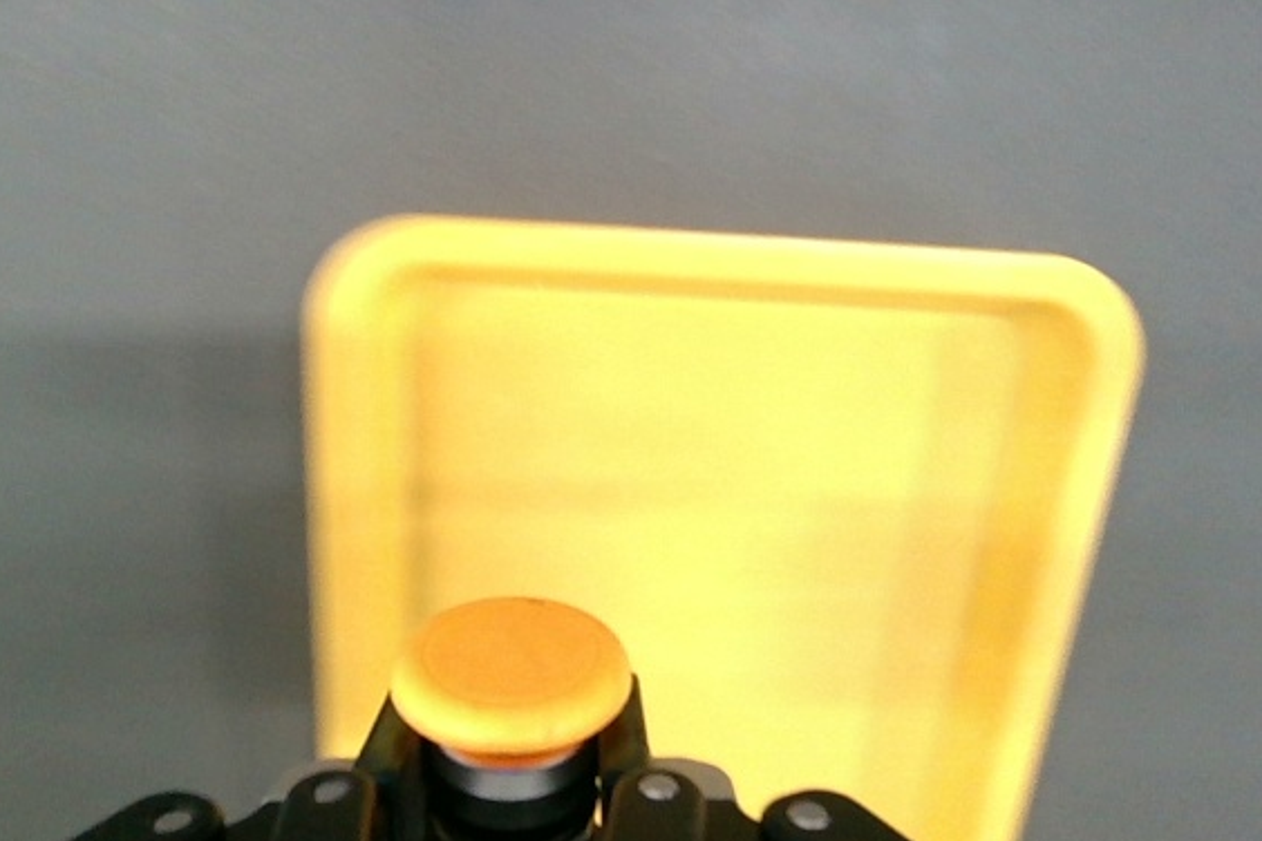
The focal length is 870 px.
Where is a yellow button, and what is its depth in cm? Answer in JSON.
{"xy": [511, 678], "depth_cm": 13.3}
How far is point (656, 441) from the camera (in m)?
0.310
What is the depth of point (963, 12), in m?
0.269
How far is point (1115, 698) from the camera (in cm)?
34.7
